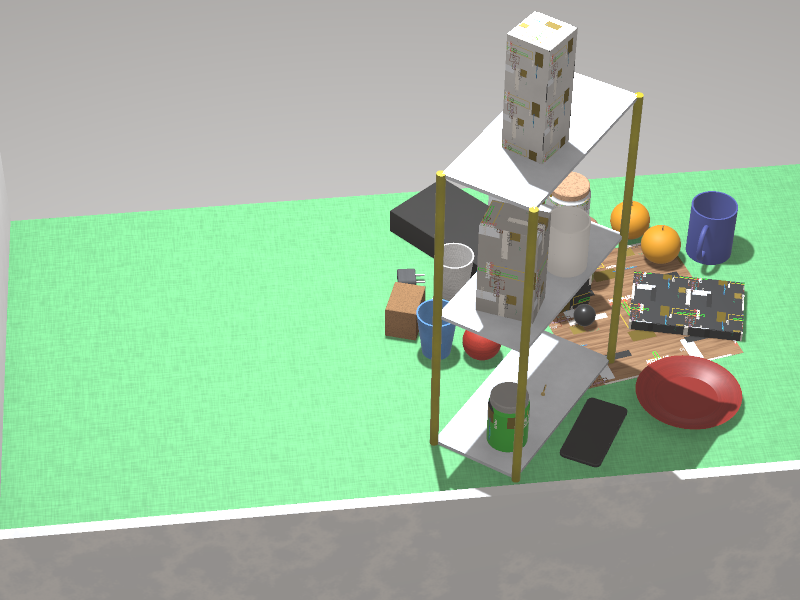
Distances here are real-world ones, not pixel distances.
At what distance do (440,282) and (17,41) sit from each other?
282.6 centimetres

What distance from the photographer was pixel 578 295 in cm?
353.4

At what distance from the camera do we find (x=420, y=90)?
537.5 centimetres

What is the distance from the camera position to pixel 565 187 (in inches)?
142.97

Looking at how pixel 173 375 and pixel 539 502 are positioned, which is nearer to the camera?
pixel 539 502

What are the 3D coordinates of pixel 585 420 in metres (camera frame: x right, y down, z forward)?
(0.315, 0.204, 3.327)

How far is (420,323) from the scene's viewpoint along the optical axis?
11.147 ft

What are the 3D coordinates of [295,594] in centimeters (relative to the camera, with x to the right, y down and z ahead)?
(-16.8, 47.3, 314.9)

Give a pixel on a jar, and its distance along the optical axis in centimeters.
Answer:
[504, 417], 321.0 centimeters

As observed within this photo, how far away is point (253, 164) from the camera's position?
5.12 metres

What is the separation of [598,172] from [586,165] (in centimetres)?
4.1

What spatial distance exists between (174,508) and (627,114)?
247.9 centimetres

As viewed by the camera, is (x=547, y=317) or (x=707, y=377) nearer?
(x=547, y=317)

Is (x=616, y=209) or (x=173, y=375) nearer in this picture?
(x=173, y=375)

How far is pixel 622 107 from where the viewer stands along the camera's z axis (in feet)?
9.99

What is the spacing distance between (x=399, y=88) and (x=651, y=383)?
7.090 feet

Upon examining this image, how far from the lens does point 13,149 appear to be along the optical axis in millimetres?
5162

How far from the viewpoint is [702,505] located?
10.266 feet
